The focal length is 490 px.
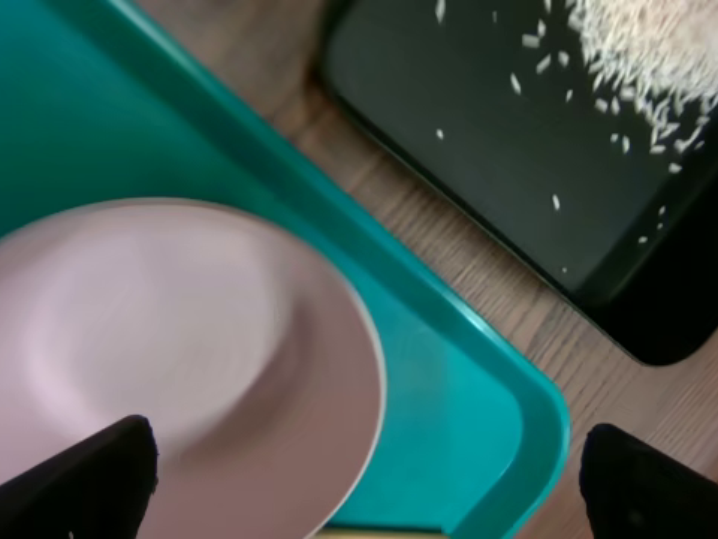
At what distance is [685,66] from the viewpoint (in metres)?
0.19

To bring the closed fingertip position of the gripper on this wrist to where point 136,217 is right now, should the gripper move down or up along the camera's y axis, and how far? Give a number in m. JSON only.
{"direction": "up", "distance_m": 0.046}

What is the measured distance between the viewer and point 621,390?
9.47 inches

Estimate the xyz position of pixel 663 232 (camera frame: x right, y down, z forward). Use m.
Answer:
(0.137, -0.017, 0.214)

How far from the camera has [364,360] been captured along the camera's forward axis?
0.15 metres

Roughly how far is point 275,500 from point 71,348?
0.268 ft

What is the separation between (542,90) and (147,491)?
17.7 centimetres

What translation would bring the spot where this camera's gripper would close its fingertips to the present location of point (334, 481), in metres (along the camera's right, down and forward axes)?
(-0.009, 0.033, 0.059)

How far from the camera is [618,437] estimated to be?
84mm

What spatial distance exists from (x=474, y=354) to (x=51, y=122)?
0.17m

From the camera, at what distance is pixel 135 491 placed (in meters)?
0.09

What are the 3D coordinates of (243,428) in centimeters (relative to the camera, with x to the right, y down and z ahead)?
(-4.2, 5.7, 17.5)

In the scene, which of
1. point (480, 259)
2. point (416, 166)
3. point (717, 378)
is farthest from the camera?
point (717, 378)

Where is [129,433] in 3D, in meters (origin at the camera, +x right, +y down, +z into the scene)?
(-0.041, 0.029, 0.087)

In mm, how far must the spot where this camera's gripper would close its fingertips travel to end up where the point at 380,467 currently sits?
129

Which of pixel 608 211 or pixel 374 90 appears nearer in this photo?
pixel 374 90

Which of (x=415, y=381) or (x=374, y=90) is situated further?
(x=415, y=381)

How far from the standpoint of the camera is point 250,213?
169 millimetres

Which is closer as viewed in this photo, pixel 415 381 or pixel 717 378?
pixel 415 381

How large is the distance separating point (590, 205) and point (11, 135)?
20.8cm

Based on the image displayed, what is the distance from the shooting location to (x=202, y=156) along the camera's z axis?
0.523 feet

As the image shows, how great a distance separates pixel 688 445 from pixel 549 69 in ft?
0.74

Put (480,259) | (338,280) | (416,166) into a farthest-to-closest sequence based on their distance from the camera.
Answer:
(480,259), (416,166), (338,280)

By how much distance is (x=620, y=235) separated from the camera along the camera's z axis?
0.686ft

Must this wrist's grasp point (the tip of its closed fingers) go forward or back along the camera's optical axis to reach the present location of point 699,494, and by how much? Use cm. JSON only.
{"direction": "back", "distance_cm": 3.1}

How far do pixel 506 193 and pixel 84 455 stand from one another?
16.2 cm

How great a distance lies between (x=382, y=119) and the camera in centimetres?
16.9
